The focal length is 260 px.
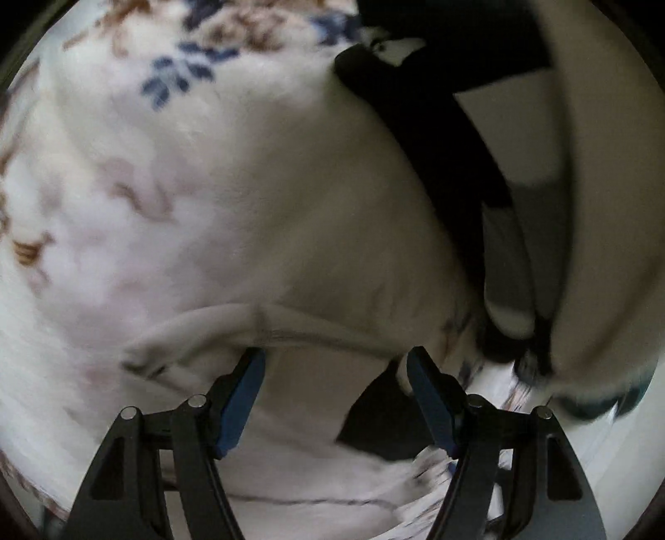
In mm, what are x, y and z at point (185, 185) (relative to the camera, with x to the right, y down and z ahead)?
(-51, -33, 72)

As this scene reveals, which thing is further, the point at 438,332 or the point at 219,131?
the point at 438,332

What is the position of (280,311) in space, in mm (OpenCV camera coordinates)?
(-22, 12, 103)

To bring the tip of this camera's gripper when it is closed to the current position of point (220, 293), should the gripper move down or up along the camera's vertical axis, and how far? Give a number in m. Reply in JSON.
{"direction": "up", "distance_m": 0.030}

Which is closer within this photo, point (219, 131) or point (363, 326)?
point (219, 131)

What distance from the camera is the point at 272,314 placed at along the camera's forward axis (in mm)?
102

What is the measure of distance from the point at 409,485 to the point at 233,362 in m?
0.27

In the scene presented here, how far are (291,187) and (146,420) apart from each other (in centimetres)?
9.9

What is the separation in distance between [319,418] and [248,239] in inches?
4.20

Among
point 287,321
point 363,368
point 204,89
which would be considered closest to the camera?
point 204,89

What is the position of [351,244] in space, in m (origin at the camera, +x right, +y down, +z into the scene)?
(0.007, -0.016, 0.107)

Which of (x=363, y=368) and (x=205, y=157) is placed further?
(x=363, y=368)

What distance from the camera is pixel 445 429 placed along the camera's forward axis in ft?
0.22

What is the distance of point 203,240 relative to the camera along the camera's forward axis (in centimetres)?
8.1

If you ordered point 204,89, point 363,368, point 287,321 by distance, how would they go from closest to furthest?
point 204,89 → point 287,321 → point 363,368

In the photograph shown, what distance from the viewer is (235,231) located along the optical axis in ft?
0.28

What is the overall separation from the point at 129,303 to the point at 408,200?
0.419ft

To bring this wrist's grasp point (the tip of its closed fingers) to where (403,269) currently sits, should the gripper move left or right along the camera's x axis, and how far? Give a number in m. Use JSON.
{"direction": "right", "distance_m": 0.034}

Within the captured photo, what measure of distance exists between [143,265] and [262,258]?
0.05 meters

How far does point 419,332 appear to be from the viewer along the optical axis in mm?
143

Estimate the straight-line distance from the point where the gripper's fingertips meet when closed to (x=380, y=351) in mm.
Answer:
26

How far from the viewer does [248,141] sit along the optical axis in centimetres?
7.6

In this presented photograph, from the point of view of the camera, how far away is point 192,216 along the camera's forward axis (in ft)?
0.25

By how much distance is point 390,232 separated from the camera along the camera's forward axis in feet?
0.37

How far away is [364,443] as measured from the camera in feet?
0.52

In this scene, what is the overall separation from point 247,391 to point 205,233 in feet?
0.21

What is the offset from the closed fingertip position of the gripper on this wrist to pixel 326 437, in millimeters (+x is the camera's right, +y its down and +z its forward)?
(-5, 64, 10)
